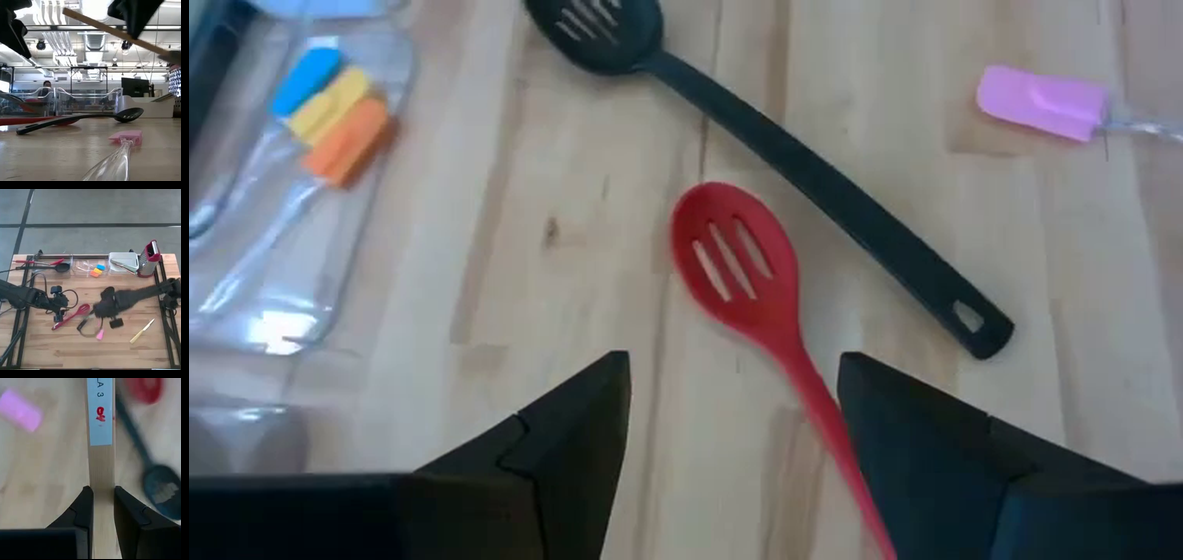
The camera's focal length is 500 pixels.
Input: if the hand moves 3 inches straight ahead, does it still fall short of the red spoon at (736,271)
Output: yes
